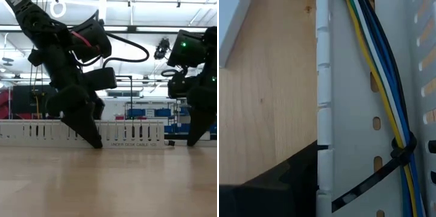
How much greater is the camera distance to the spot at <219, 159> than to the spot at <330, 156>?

Along the optical axis, the spot at <219, 159> lies beyond the spot at <330, 156> by 5.4 cm.

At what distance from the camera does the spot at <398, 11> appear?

From where the picture was taken, the spot at <398, 11> is about 11.0 cm away.

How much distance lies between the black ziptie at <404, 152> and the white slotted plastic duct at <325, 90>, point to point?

The straight-line distance between the black ziptie at <404, 152> and the white slotted plastic duct at <325, 90> is 4.9 cm.

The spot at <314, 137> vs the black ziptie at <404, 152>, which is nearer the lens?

In this photo, of the spot at <314, 137> and the black ziptie at <404, 152>, the one closer to the camera is the black ziptie at <404, 152>.

